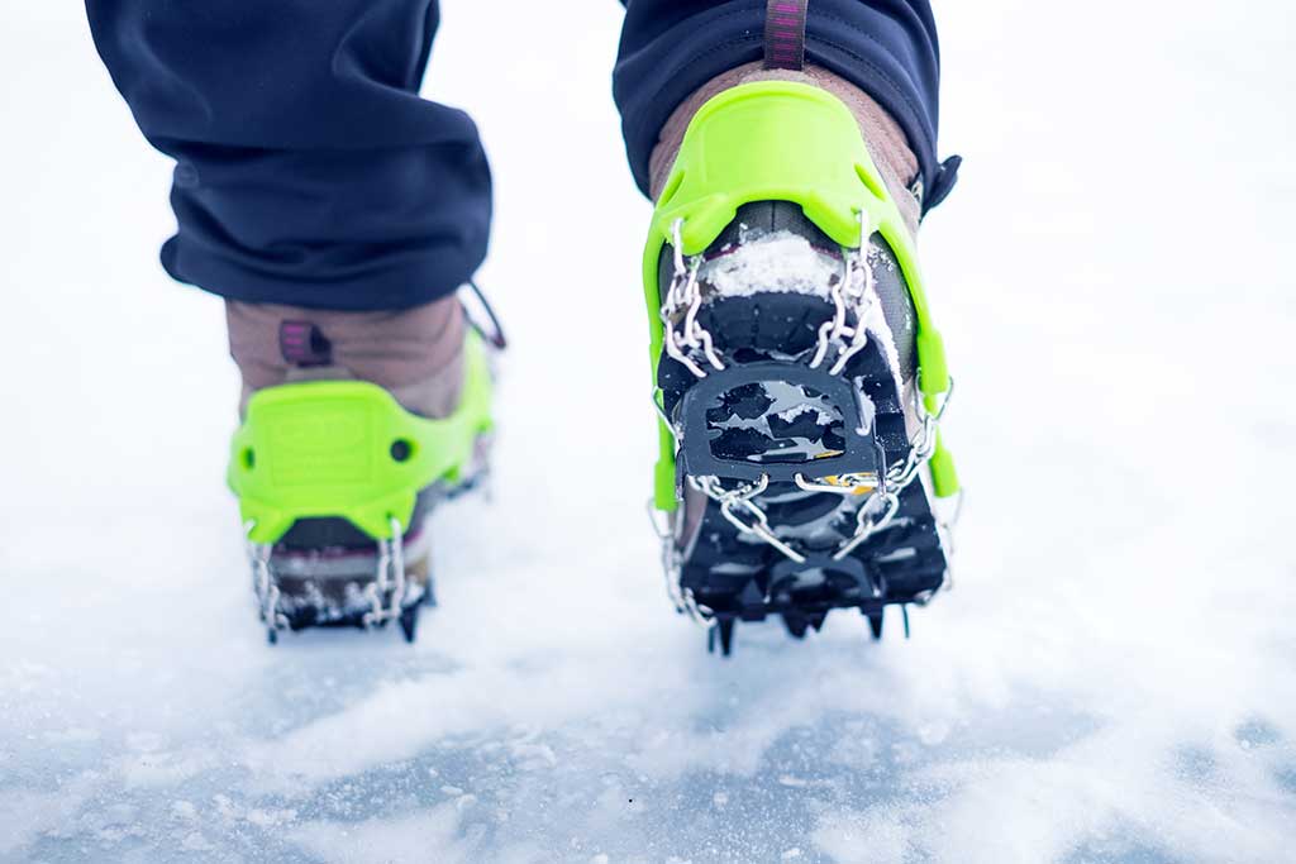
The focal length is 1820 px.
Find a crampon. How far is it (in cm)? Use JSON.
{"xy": [792, 373], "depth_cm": 67.6}
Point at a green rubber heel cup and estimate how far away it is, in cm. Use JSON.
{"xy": [791, 171], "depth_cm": 68.5}
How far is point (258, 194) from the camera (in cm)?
85.4
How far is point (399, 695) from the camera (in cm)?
85.1
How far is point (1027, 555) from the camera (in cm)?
93.1
